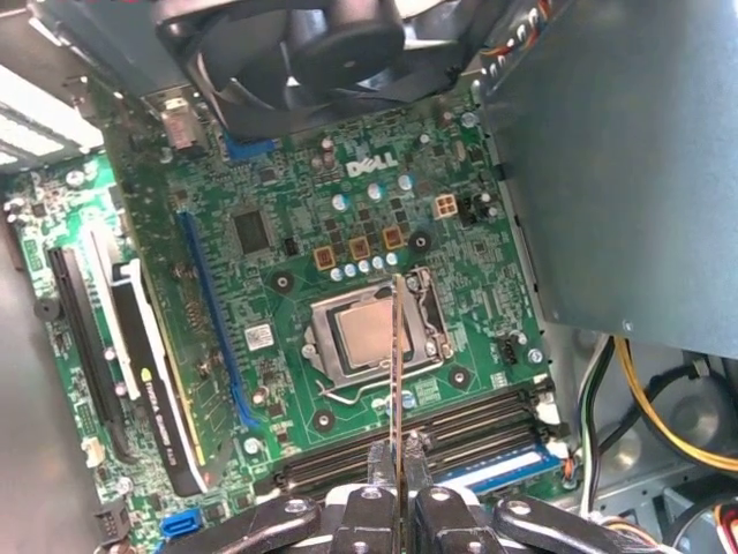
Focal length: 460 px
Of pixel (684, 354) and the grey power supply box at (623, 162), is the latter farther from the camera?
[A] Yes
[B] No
[B]
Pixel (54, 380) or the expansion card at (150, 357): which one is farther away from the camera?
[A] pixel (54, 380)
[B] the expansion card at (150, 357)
[A]
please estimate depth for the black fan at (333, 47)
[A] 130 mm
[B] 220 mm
[A]
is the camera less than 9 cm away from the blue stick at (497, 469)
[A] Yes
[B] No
[B]
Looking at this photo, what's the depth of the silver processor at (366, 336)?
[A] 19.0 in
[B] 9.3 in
[B]
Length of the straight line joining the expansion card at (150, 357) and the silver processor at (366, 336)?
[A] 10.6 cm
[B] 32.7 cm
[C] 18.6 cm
[A]
